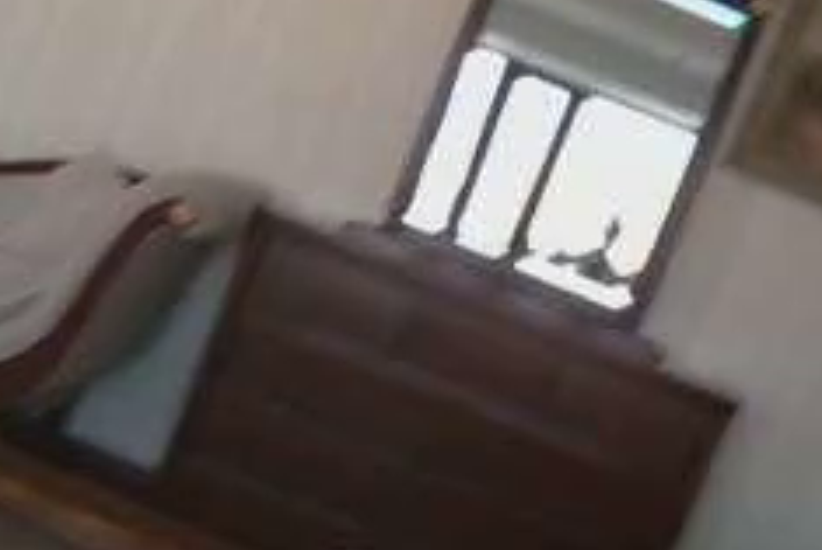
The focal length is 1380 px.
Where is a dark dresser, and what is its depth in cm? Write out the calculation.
Pixel: (397, 408)
Opposite edges: (210, 347), (675, 531)
Size in the image = √((675 − 210)² + (531 − 347)²) = 500 px
Physical size ≈ 111.4 cm
Depth = focal length × physical size / size in the image = 1380 × 111.4 / 500 = 307.5 cm
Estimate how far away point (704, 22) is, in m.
3.424
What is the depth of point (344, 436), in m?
3.081
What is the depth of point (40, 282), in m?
2.925
